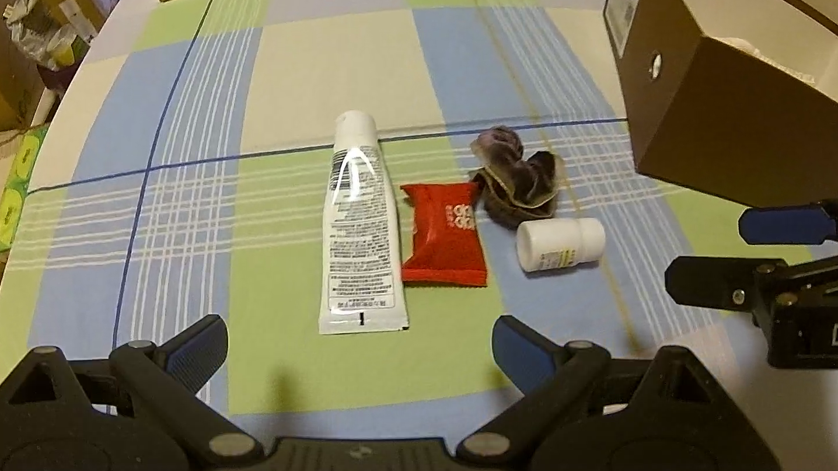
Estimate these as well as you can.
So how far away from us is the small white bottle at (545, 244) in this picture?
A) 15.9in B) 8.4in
B) 8.4in
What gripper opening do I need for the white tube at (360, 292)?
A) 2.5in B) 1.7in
B) 1.7in
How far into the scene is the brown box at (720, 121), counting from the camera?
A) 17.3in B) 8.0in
B) 8.0in
